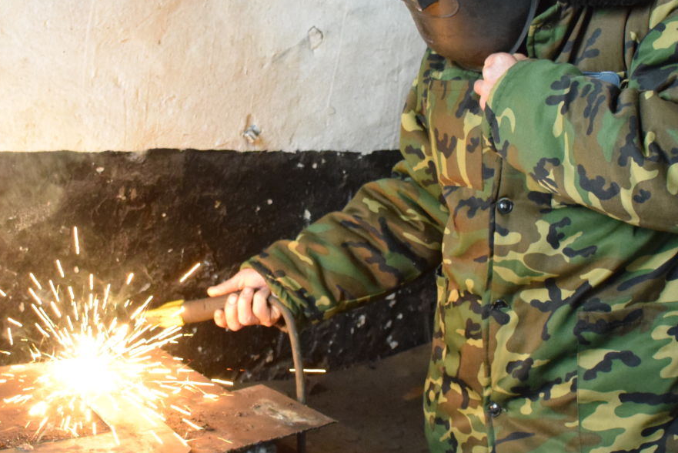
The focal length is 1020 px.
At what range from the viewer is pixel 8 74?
243 cm

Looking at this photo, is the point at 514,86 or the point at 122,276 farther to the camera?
the point at 122,276

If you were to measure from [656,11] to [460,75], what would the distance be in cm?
44

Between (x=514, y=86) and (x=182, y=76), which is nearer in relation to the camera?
(x=514, y=86)

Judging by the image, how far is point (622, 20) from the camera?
6.34 ft

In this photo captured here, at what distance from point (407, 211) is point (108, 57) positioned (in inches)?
34.5

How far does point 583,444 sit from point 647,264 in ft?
1.22

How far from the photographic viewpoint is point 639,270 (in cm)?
195

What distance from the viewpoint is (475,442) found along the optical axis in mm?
2159

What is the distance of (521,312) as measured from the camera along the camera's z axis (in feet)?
6.67

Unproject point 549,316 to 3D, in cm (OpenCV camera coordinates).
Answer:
(41, 17, 199)

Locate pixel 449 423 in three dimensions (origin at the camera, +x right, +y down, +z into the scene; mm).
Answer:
(241, 428, 2249)

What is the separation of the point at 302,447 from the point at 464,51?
83 centimetres

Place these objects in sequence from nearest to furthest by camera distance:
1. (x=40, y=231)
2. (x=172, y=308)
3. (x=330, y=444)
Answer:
(x=172, y=308) → (x=40, y=231) → (x=330, y=444)

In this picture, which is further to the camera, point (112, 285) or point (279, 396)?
point (112, 285)

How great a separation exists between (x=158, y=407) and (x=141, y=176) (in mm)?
938

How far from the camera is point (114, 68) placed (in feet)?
8.57

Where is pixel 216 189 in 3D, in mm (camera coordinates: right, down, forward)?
(-354, -107, 2934)

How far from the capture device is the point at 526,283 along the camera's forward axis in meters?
2.02

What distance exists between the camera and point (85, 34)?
8.30 feet

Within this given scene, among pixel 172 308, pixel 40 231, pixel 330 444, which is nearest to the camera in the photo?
pixel 172 308

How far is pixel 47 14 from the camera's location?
2453 millimetres

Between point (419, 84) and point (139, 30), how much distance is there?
786mm
